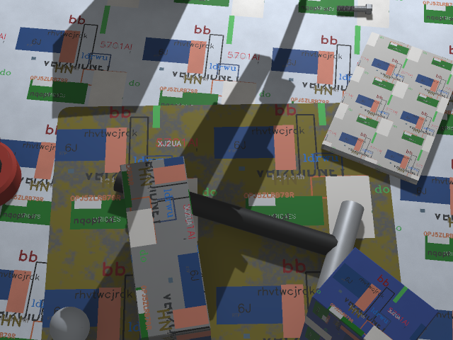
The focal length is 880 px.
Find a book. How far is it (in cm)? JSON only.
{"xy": [391, 108], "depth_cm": 106.9}
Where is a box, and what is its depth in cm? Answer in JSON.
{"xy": [164, 251], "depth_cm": 76.5}
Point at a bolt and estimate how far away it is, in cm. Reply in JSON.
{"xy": [356, 8], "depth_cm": 113.8}
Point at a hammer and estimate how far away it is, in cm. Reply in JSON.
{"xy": [283, 228], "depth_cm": 98.6}
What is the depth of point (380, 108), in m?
1.070
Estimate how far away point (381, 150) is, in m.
1.044
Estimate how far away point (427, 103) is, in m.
1.073
